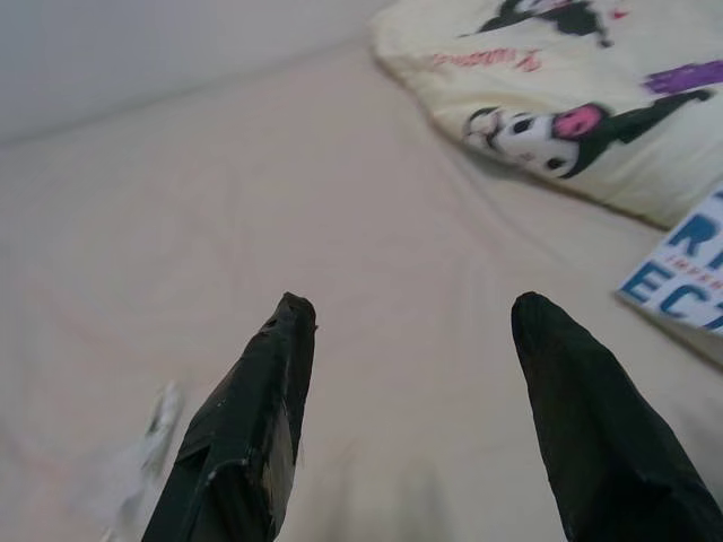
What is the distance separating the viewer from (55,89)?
0.828 metres

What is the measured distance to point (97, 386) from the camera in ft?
1.503

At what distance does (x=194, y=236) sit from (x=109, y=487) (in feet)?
0.990

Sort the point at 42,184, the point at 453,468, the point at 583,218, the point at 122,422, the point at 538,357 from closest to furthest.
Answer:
the point at 538,357 → the point at 453,468 → the point at 122,422 → the point at 583,218 → the point at 42,184

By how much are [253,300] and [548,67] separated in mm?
475

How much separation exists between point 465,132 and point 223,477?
0.560m

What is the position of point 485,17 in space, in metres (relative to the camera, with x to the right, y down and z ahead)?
(0.186, -0.391, 0.714)

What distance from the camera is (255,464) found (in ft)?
0.207

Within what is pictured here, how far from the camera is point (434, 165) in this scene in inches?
23.16

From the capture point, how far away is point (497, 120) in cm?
53.0

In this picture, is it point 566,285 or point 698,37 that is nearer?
point 566,285

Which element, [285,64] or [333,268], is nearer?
[333,268]

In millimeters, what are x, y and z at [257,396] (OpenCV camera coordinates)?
(-16, 19, 71)

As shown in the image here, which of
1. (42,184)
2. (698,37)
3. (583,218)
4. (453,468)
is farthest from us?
(42,184)

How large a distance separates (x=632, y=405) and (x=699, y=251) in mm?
417

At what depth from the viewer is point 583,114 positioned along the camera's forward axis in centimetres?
46.2

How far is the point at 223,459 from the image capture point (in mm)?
61

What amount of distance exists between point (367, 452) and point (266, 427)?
0.336 meters

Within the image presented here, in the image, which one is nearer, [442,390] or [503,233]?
[442,390]

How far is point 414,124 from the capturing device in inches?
25.78

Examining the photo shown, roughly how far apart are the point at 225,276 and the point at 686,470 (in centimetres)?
51.2

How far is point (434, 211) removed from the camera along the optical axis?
53.7 centimetres

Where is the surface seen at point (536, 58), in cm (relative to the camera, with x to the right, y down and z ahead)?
(22.8, -28.3, 61.5)
